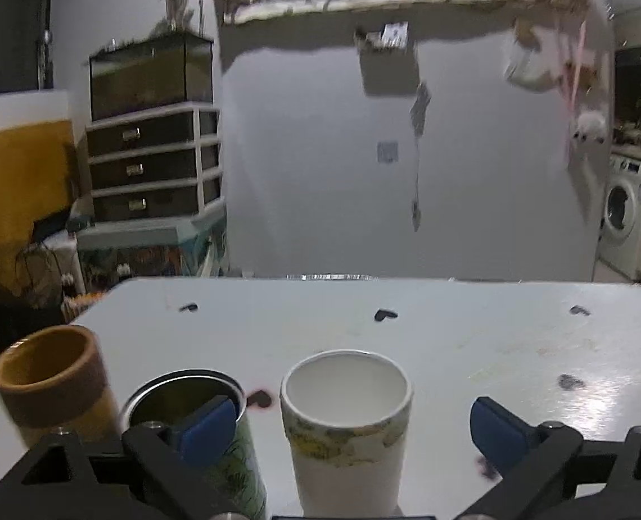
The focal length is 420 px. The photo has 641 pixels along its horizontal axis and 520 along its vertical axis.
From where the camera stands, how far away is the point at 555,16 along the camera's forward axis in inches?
34.16

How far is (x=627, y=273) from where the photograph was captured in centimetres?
226.0

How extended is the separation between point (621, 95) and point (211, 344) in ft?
11.675

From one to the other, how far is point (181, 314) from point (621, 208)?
9.626 ft

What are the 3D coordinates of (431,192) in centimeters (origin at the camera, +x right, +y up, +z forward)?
(30.1, 18.8, 111.7)

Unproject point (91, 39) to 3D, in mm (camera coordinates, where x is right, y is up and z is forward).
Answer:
(-748, 733, 1076)

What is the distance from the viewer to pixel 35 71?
1.056 m

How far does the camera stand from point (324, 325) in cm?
46.6

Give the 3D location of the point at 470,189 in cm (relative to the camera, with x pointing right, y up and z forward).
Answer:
(40.9, 20.1, 109.5)

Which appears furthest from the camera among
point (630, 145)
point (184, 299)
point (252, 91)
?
point (630, 145)

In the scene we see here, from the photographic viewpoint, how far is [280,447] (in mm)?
288

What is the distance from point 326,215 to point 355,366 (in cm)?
97.7

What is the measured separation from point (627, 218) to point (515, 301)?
2.543 m

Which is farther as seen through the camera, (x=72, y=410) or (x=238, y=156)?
(x=238, y=156)

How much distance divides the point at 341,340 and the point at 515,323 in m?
0.203

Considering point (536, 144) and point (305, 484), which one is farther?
point (536, 144)

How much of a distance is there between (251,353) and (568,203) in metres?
1.042

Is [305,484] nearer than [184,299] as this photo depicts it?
Yes

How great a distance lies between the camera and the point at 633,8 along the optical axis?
1859mm

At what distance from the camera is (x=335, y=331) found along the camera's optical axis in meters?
0.453

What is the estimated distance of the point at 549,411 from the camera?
0.967 ft

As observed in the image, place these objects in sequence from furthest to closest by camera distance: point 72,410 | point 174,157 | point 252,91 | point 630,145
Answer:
point 630,145, point 252,91, point 174,157, point 72,410

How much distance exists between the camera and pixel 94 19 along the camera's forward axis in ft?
3.465
